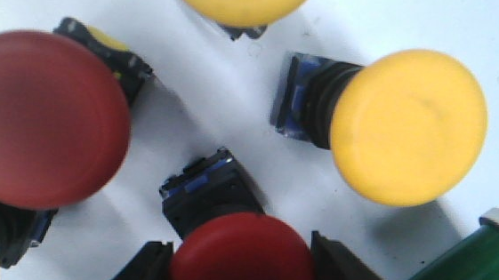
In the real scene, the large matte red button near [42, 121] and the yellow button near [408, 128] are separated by 82 millimeters, point to point.
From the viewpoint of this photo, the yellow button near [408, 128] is 104 millimeters away.
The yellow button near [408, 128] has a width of 38 millimeters.
